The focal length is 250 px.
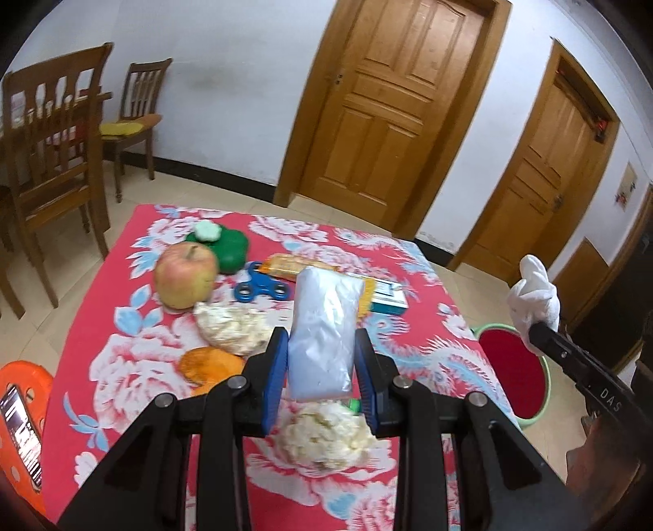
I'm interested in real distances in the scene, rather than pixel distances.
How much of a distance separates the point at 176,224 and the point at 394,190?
1593mm

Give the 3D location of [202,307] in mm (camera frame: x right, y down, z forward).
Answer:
(-113, 35, 214)

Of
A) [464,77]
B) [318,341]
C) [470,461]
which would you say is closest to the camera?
[470,461]

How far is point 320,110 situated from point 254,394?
1759 mm

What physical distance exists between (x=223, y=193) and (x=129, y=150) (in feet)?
3.424

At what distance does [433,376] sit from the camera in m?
0.274

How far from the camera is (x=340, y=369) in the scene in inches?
4.23

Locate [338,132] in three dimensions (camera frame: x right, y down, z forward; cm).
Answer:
(10.1, -94.3, 154.1)

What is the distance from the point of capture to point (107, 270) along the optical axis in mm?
241

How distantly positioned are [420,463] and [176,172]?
207.2 centimetres

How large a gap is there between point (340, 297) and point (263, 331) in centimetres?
12.6

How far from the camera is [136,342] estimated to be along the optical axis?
196 millimetres

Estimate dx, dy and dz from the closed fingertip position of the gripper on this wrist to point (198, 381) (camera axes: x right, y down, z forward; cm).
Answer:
(-10.9, 6.3, 5.5)

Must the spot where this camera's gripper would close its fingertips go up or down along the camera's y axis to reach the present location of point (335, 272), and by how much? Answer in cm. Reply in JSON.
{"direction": "up", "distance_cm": 3.3}

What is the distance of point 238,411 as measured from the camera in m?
0.067

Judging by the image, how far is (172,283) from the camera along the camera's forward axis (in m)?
0.209

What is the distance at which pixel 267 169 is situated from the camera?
59.70 inches

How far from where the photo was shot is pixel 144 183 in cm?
141.3

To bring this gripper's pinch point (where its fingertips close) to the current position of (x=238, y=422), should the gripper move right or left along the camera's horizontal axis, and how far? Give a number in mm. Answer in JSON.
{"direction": "left", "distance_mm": 26}

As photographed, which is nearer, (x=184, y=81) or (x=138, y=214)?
(x=138, y=214)

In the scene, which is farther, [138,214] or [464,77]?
[464,77]

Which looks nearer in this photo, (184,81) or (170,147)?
(184,81)

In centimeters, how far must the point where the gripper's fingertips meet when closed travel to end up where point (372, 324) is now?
19.8

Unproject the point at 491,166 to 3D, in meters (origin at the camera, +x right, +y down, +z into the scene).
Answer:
(1.059, -0.649, 1.222)

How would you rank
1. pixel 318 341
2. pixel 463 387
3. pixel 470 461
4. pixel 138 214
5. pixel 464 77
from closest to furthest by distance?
pixel 470 461, pixel 318 341, pixel 463 387, pixel 138 214, pixel 464 77

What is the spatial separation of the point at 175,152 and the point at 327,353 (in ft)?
6.479

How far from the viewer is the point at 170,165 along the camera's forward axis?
1543 millimetres
